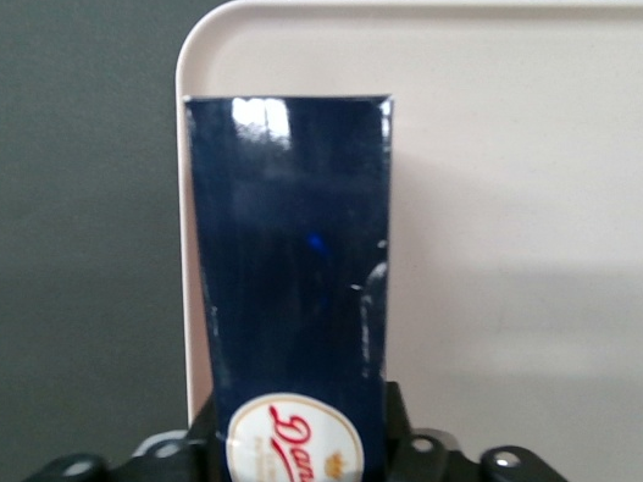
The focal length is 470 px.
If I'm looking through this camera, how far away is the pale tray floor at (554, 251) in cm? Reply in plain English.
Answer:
Depth: 20.5 cm.
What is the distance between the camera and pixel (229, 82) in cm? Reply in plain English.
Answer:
Pixel (229, 82) sits about 20.0 cm away.
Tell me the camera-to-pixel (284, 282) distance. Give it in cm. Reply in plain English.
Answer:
It's 10.5 cm away.
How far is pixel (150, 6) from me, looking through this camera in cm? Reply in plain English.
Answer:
It's about 19.7 cm away.
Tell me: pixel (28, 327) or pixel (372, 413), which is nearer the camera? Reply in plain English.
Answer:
Pixel (372, 413) is closest.
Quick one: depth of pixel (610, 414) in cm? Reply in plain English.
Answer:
21.4 cm, roughly.
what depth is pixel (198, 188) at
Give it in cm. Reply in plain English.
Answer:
The depth is 10.2 cm.
